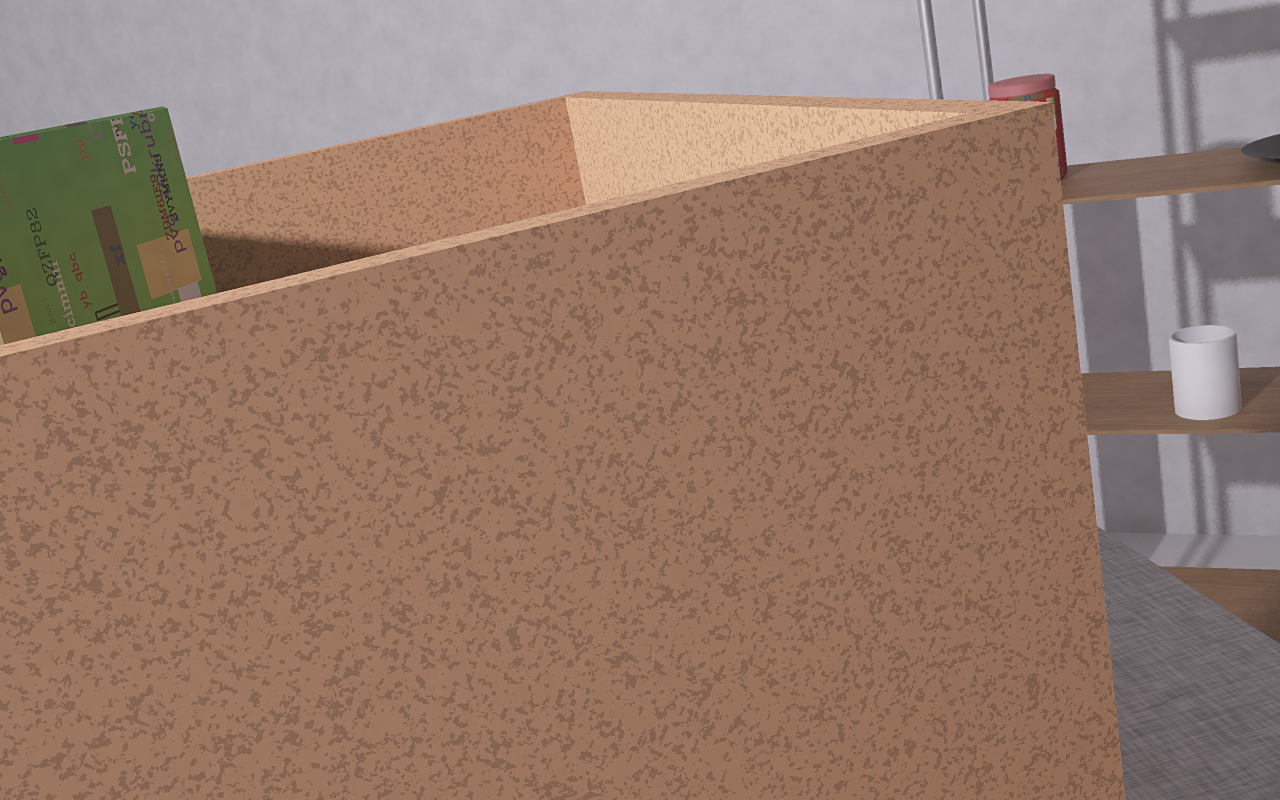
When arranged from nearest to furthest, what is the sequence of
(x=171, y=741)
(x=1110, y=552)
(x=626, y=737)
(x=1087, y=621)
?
1. (x=171, y=741)
2. (x=626, y=737)
3. (x=1087, y=621)
4. (x=1110, y=552)

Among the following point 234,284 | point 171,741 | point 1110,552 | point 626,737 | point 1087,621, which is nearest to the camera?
point 171,741

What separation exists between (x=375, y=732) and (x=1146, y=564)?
403mm

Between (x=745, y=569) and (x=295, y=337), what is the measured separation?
3.74 inches

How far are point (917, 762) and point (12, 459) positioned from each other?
18.3cm

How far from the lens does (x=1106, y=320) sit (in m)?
2.583

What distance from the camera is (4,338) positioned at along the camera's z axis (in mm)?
334

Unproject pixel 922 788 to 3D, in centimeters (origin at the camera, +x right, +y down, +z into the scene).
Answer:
(5.8, 8.0, 29.8)

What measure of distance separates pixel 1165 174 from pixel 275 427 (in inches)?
61.55

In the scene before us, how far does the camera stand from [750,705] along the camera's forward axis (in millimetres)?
280

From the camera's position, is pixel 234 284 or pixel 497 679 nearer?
pixel 497 679

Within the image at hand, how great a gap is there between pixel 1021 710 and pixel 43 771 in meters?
0.190

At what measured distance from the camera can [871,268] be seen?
269 millimetres

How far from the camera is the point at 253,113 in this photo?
3.337 m

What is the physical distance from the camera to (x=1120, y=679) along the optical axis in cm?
49.3

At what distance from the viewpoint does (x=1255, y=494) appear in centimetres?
256.4

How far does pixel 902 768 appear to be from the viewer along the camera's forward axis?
0.295 meters

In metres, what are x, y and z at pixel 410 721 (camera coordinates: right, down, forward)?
(-0.041, 0.057, 0.257)

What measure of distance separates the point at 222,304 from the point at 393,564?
53mm

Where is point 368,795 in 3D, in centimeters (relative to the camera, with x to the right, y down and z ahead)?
(-4.8, 7.1, 25.7)

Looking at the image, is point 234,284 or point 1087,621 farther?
point 234,284

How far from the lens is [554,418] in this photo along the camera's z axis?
0.254 metres

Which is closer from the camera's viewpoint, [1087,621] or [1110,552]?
[1087,621]
